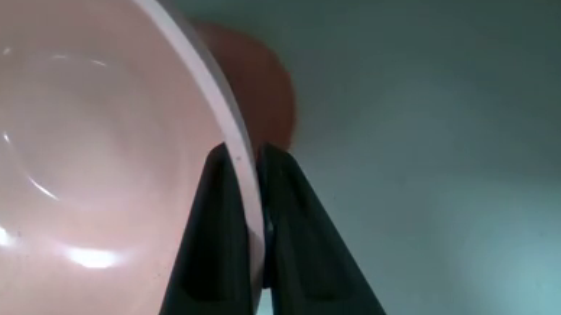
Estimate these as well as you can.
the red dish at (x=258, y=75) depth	289 mm.
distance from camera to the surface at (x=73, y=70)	146 mm.
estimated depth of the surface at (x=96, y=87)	148 mm.
